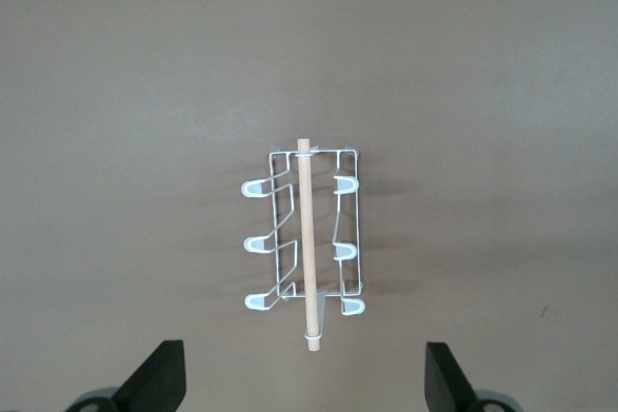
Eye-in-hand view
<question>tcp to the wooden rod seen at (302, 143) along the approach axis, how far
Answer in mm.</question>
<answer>296 millimeters</answer>
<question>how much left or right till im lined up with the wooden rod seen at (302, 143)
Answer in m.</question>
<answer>left 0.021 meters</answer>
